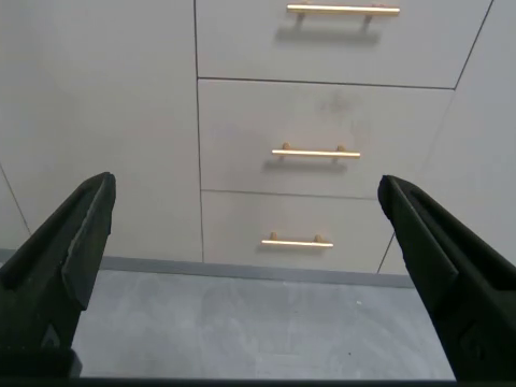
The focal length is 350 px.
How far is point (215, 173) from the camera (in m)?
0.686
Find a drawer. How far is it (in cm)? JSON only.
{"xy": [260, 42], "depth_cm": 53.5}
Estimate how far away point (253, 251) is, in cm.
80.8
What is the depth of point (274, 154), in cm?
62.8
